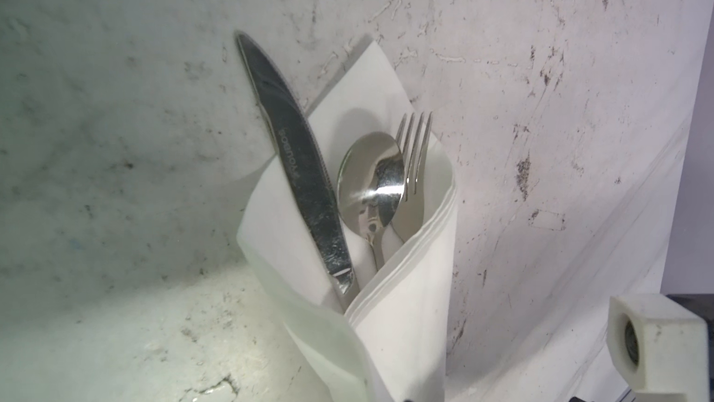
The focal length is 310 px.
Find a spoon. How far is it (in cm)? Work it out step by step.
Pixel: (371, 172)
Endpoints: (337, 189), (397, 206)
Size in pixels = √((397 - 337)² + (206 - 189)²) = 62 px
Actual size ≈ 2.8 cm
Depth = focal length × actual size / size in pixels = 310 × 2.8 / 62 = 14.0 cm
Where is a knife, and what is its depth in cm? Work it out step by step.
Pixel: (287, 124)
Endpoints: (284, 172), (321, 158)
Size in pixels = √((321 - 284)² + (172 - 158)²) = 40 px
Actual size ≈ 1.6 cm
Depth = focal length × actual size / size in pixels = 310 × 1.6 / 40 = 12.4 cm
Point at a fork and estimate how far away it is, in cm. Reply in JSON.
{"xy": [411, 209], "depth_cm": 15.3}
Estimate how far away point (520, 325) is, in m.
0.26
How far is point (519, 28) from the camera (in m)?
0.19
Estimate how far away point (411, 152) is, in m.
0.15
